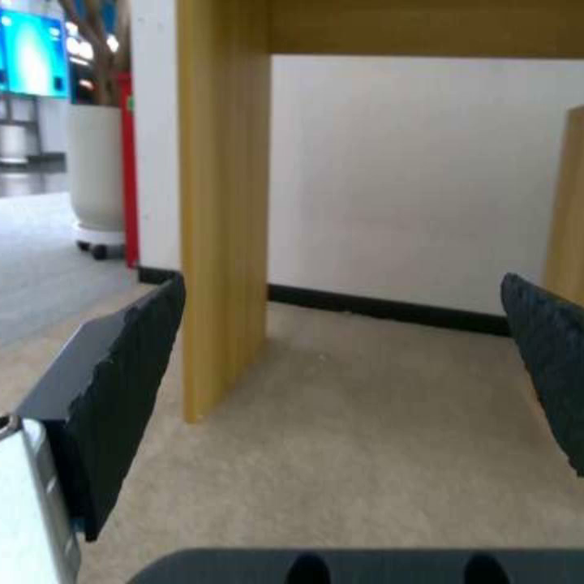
the white plant pot at pixel column 95, row 165, width
Answer in m. Reply in plain English.
I'd estimate 0.24 metres.
Could you estimate how far the white plant pot at pixel column 95, row 165 is from the camera? Answer in m. Reply in plain English.
Somewhere near 1.66 metres.
